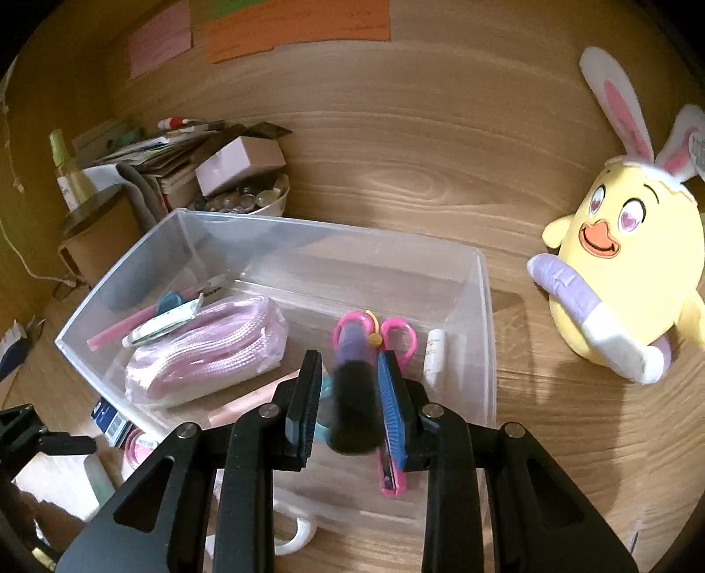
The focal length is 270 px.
<question>distance camera the point at (442, 184)</question>
<answer>25.2 centimeters</answer>
<question>Measure the straight-line distance from the point at (172, 385) to the point at (326, 244).</question>
<answer>14.1 centimeters</answer>
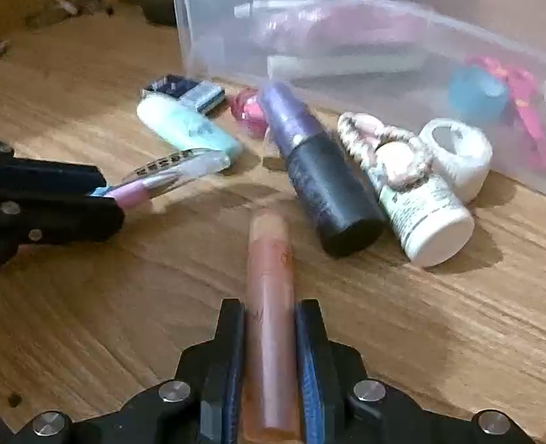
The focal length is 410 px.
<question>distance camera the point at (491, 143)</question>
<answer>18.7 centimeters</answer>
<question>Measure the straight-line distance from the point at (509, 410) to the point at (491, 143).</question>
<answer>13.2 centimeters</answer>
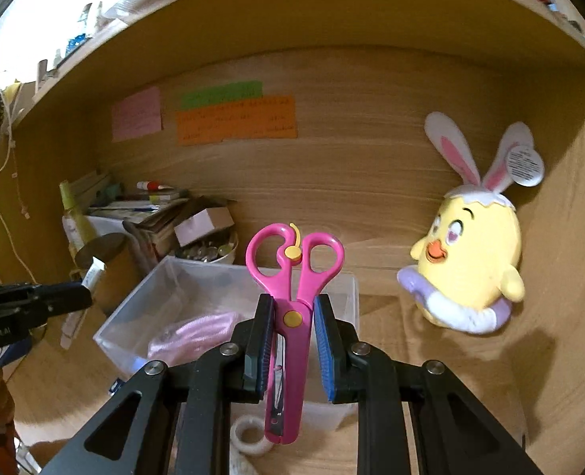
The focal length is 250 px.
<question>distance camera the point at (293, 170)</question>
<answer>35.6 centimeters</answer>
<question>Measure the straight-line distance from the point at (349, 364) to the point at (97, 316).</question>
<answer>42.3 centimeters</answer>
